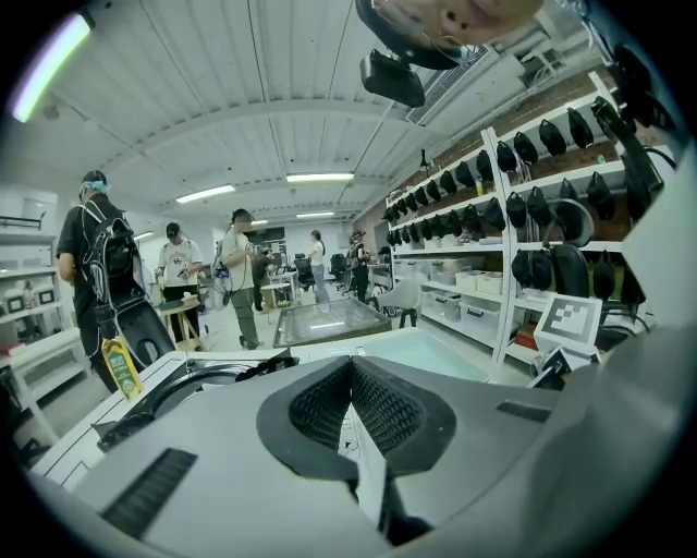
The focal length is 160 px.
Find the real distance, not the image one, between the spot at pixel (270, 217) and the spot at pixel (461, 305). Report lengths in feet.
16.8 feet
Find the real distance, not the image one, between the spot at pixel (258, 140) and the spot at pixel (216, 147). Report lengths in feet.
2.3 feet
Find the real distance, not the image one, between the spot at pixel (282, 179) and the spot at pixel (341, 152). Report lengths in feet.
5.1 feet
distance from camera to the spot at pixel (216, 147) (feet)?
5.8 feet
How much distance separates the camera from the spot at pixel (258, 140) (feet)?
6.4 feet
If I'm looking through this camera, how far away is the spot at pixel (461, 305) (feet)?
5.0 feet
Say whether the spot at pixel (270, 217) sits closer to the lens than the spot at pixel (341, 152) does. Answer yes or no.
No
How far into the scene is the spot at pixel (295, 135), counting from the camera (feet)?
6.8 feet
